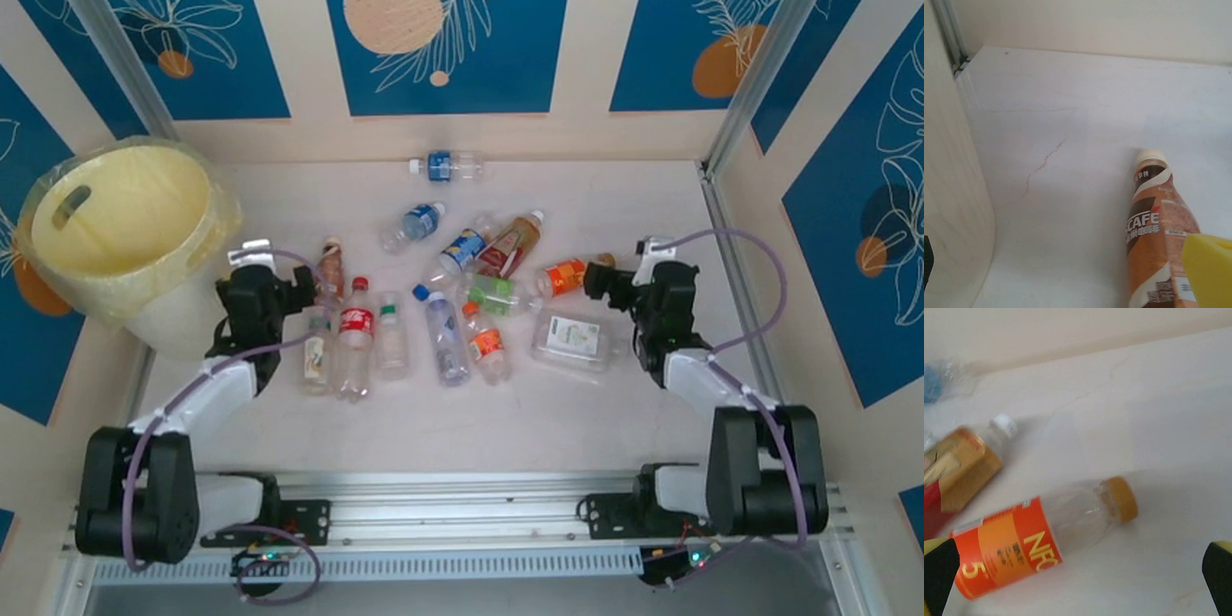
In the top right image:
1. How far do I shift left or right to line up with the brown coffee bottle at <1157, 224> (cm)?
7.8 cm right.
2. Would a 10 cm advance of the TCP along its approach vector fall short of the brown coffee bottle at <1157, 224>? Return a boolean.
False
